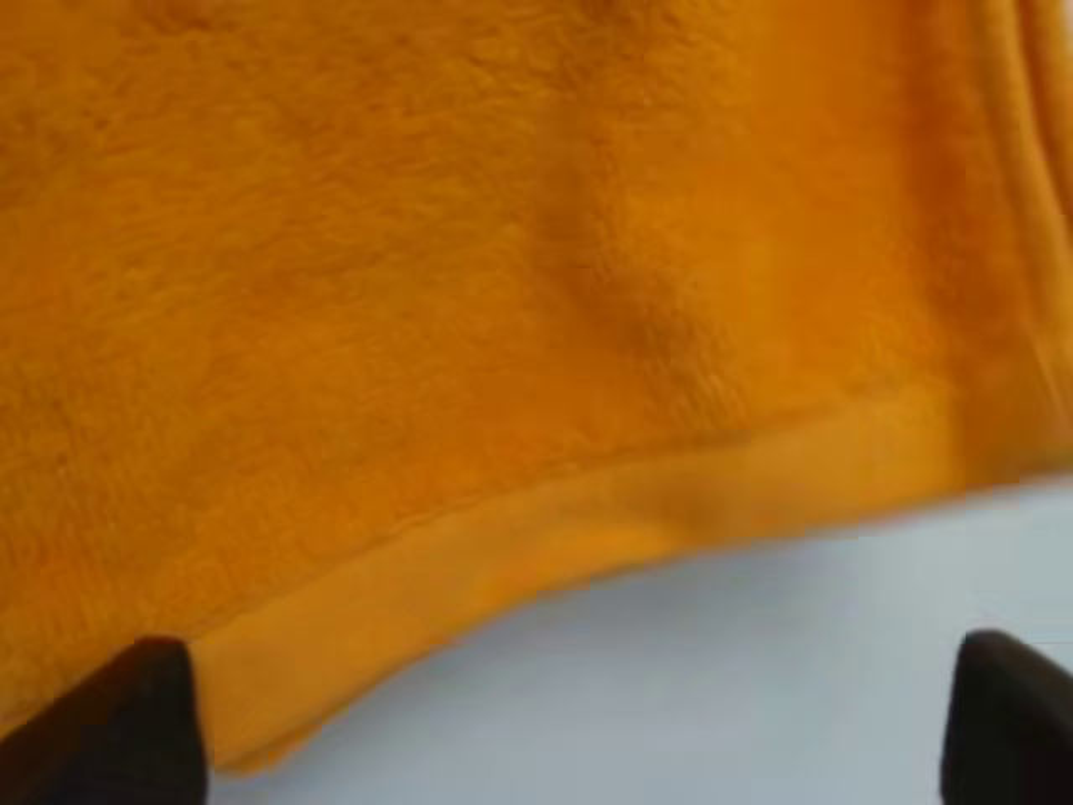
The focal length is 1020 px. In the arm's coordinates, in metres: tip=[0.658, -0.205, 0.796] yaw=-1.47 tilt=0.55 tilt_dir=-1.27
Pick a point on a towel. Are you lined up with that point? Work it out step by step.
Towel: at (352, 436)
Where the gripper would land: (457, 575)
Error right in the image: about -0.010 m
Error up in the image: about 0.019 m
Image right, in the arm's axes = (cos(yaw), sin(yaw)) = (cos(-1.47), sin(-1.47)) = (0.101, -0.995)
Image up, in the arm's axes = (-sin(yaw), cos(yaw)) = (0.995, 0.101)
Move = error right * image right + error up * image up = -0.010 * (0.101, -0.995) + 0.019 * (0.995, 0.101) = (0.018, 0.012) m
New position = tip + move = (0.658, -0.205) + (0.018, 0.012) = (0.676, -0.193) m
Length of the move = sqrt(0.018^2 + 0.012^2) = 0.022 m
Lined up (within 0.02 m)? 0.022 >= 0.02, so no
